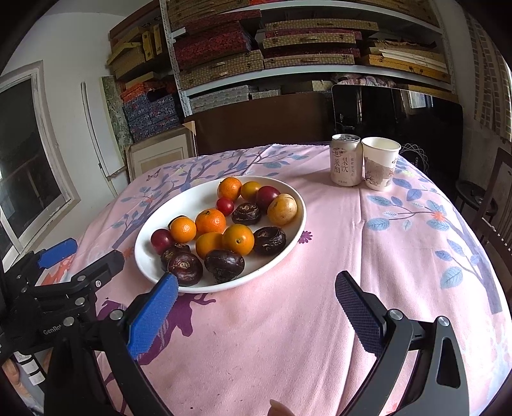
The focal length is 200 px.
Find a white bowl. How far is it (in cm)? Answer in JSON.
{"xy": [198, 198], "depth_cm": 36.6}
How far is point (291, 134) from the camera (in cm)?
106.6
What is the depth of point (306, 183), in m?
0.377
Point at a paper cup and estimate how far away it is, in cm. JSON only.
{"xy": [379, 150], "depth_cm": 25.8}
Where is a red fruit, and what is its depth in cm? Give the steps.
Location: (265, 194)
Opposite edges: (258, 206), (272, 187)
Apparent span = sqrt((272 - 258)^2 + (206 - 187)^2) = 24 px
Physical span ≈ 3.7 cm
Distance = focal length * physical span / apparent span = 200 * 3.7 / 24 = 30.8 cm
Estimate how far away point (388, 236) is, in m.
0.219
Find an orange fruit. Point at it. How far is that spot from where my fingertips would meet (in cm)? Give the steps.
Where the fingertips would meet: pixel (259, 272), depth ≈ 12.9 cm
Orange fruit: pixel (239, 237), depth ≈ 21.2 cm
Ahead = object depth - fingertip depth = 21.2 - 12.9 = 8.3 cm
Right of the fingertips ≈ -2.1 cm
Down from the fingertips ≈ -1.6 cm
Distance = sqrt(ahead^2 + right^2 + down^2) = sqrt(8.3^2 + (-2.1)^2 + (-1.6)^2) = 8.7 cm
